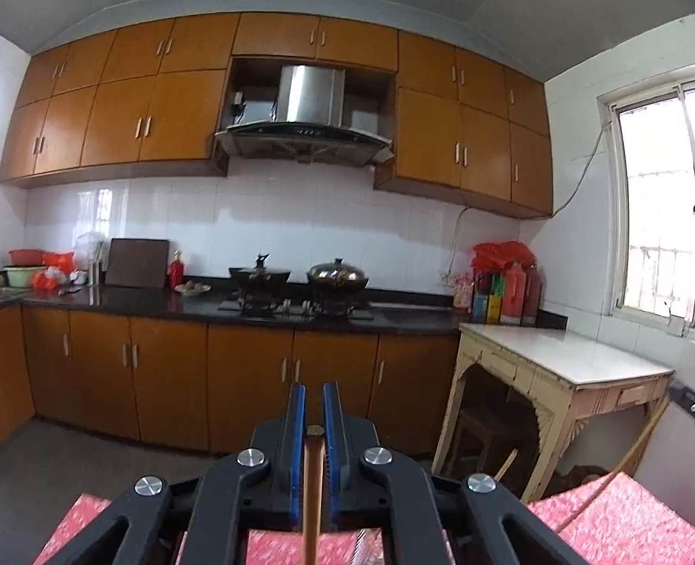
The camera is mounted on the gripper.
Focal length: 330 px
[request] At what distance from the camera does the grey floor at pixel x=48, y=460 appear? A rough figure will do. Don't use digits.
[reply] Eighty-nine centimetres
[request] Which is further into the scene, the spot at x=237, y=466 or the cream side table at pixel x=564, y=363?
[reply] The cream side table at pixel x=564, y=363
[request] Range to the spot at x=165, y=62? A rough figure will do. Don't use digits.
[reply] One hundred thirty-one centimetres
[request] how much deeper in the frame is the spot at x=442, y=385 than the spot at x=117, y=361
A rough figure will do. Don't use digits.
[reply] Thirty centimetres
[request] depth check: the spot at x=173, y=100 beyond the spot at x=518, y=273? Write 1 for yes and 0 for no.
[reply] 0
